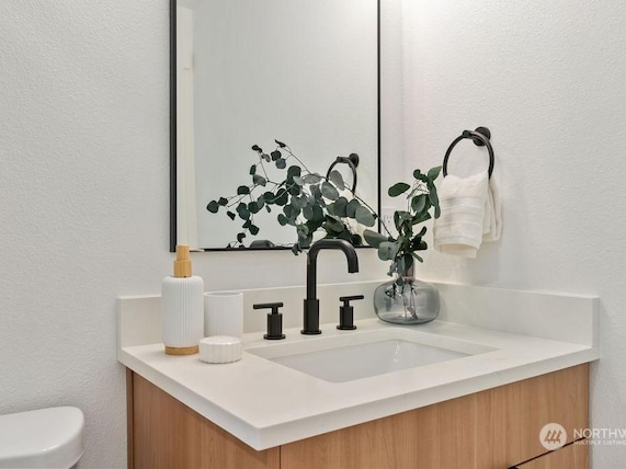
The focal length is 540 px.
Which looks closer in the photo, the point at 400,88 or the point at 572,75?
the point at 572,75

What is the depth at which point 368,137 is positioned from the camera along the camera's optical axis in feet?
5.25

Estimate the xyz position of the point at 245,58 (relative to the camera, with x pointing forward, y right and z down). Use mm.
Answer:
(1361, -170, -441)

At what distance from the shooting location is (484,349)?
117 cm

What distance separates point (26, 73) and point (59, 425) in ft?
2.23

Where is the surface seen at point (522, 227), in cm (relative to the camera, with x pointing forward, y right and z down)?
(130, 51, -2)

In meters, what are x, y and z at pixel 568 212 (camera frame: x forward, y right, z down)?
(1.21, 0.57, -0.05)

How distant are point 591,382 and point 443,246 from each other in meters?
0.45

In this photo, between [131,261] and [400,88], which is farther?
[400,88]

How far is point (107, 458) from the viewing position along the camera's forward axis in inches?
45.9

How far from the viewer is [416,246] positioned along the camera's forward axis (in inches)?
53.6

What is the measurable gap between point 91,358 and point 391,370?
68cm

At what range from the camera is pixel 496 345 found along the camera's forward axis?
117 cm

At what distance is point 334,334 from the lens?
4.24ft

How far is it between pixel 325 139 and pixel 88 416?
90 centimetres

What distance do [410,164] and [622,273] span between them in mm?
680

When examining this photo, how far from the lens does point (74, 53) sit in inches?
44.6

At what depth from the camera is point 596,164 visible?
115 cm

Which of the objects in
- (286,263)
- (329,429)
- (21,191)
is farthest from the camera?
(286,263)

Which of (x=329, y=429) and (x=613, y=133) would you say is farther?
(x=613, y=133)

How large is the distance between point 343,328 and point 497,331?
1.25 feet

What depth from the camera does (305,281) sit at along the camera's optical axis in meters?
1.45

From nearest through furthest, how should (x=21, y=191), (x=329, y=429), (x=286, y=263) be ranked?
(x=329, y=429) → (x=21, y=191) → (x=286, y=263)
